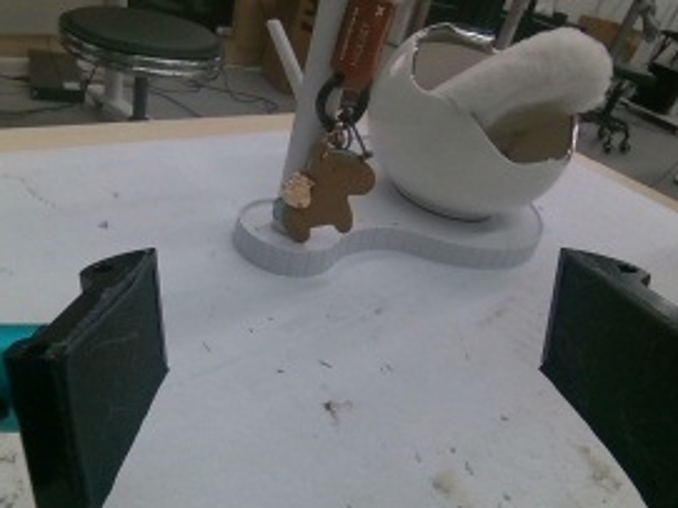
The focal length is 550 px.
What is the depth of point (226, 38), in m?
2.65
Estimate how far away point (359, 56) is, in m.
0.24
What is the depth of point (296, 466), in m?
0.19
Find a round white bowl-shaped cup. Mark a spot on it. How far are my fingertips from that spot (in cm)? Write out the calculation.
Where the fingertips would meet: pixel (354, 313), depth ~ 11.4 cm
Round white bowl-shaped cup: pixel (469, 181), depth ~ 32.1 cm
Forward = object depth - fingertip depth = 32.1 - 11.4 = 20.7 cm
Right of the fingertips ~ 8.5 cm
Down from the fingertips ~ -6.4 cm
Total distance = sqrt(forward**2 + right**2 + down**2) = sqrt(20.7**2 + 8.5**2 + (-6.4)**2) = 23.3 cm
